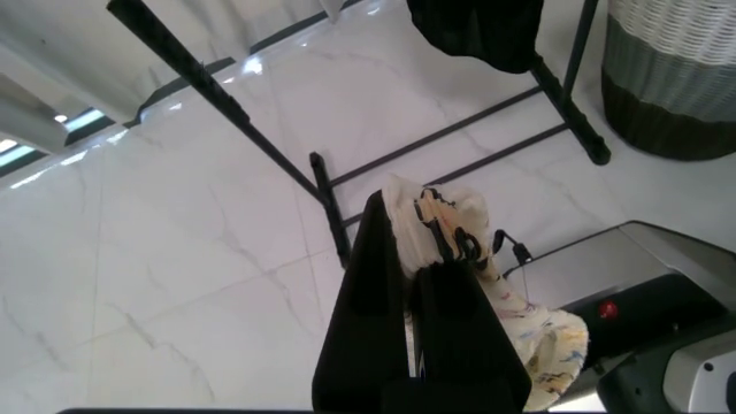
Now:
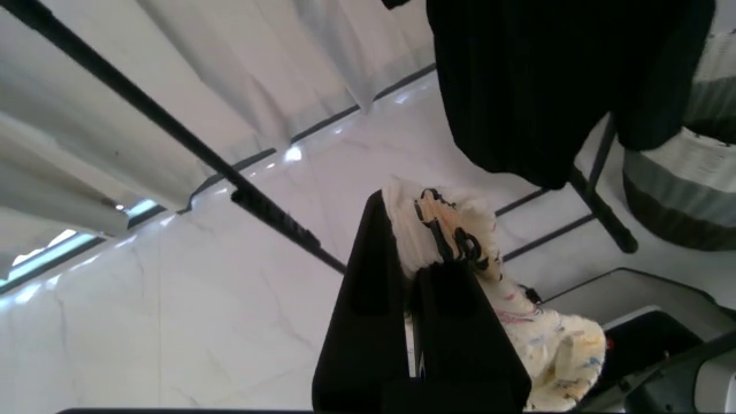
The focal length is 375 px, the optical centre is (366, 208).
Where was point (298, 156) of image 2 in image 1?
[258, 69]
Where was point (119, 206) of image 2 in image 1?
[59, 117]
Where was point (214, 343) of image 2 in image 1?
[155, 258]
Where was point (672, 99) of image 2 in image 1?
out of view
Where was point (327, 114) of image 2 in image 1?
[291, 20]
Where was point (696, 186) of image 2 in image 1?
[680, 63]
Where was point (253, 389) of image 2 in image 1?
[192, 303]
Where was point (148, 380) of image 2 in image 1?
[85, 295]
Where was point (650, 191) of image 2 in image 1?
[629, 84]
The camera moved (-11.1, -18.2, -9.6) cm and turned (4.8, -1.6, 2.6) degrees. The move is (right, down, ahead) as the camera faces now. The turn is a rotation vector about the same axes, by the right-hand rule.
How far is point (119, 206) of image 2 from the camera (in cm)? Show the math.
In image 1: (59, 117)
Lens distortion: small
Without the rotation = (59, 117) rotated by (-4.8, 1.6, -2.6) degrees = (77, 164)
Disparity in x = 77 - 119 = -42 px
Pixels from centre = 77 - 366 = -289 px
Depth = (focal length * move right - pixels from centre * move ahead) / disparity = (375 * (-11.1) - (-289) * (-9.6)) / (-42) = (-4162.5 - 2774.4) / (-42) = -6936.9 / (-42) = 165.2 cm
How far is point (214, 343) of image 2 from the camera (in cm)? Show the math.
In image 1: (155, 258)
Lens distortion: small
Without the rotation = (155, 258) rotated by (-4.8, 1.6, -2.6) degrees = (169, 299)
Disparity in x = 169 - 214 = -45 px
Pixels from centre = 169 - 366 = -197 px
Depth = (focal length * move right - pixels from centre * move ahead) / disparity = (375 * (-11.1) - (-197) * (-9.6)) / (-45) = (-4162.5 - 1891.2) / (-45) = -6053.7 / (-45) = 134.5 cm
